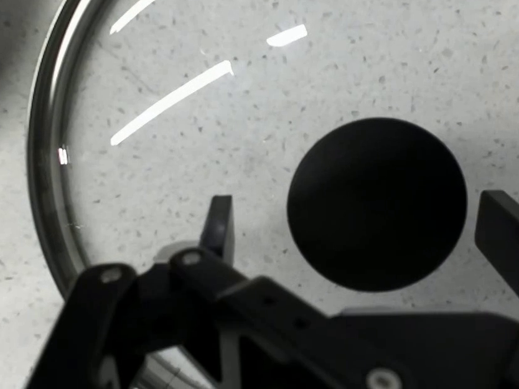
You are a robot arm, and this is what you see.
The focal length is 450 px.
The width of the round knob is 5.9 centimetres.
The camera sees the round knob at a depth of 15.2 centimetres.
